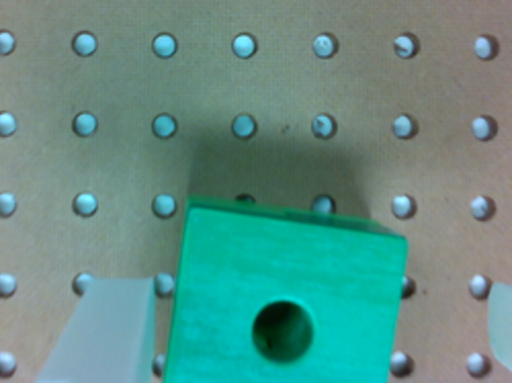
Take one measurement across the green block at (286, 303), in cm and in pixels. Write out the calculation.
True size ≈ 5.9 cm
Endpoints: (176, 288), (395, 318)
Size in pixels = √((395 - 176)² + (318 - 288)²) = 221 px
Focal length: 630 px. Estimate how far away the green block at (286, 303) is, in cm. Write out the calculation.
Depth = focal length · true size / size in pixels = 630 · 5.9 / 221 = 16.8 cm
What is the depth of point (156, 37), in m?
0.197
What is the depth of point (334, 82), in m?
0.198
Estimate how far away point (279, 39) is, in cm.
19.7
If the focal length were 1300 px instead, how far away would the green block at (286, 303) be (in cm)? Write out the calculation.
Depth = focal length · true size / size in pixels = 1300 · 5.9 / 221 = 34.7 cm
